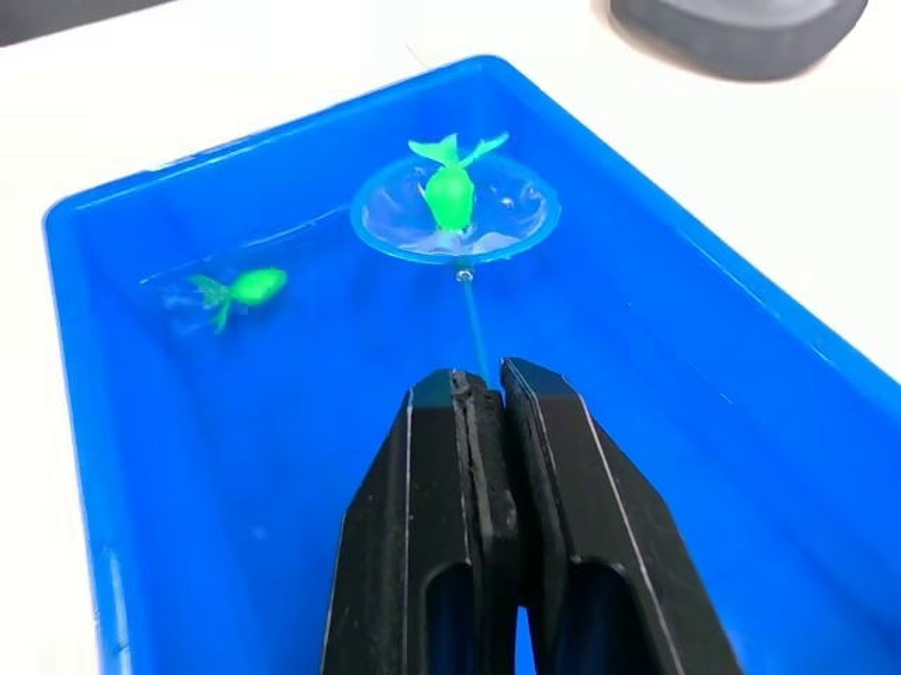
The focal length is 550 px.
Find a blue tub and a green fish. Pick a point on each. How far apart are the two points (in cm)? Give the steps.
Blue tub: at (227, 446), depth ~ 20.9 cm
Green fish: at (255, 287), depth ~ 24.6 cm
Gap in the image plane ~ 6.3 cm
Depth gap = 24.6 - 20.9 = 3.7 cm
Straight-line distance = sqrt(gap in the image plane**2 + depth gap**2) = sqrt(6.3**2 + 3.7**2) = 7.3 cm
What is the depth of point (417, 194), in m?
0.197
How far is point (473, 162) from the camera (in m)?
0.199
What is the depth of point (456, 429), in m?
0.069
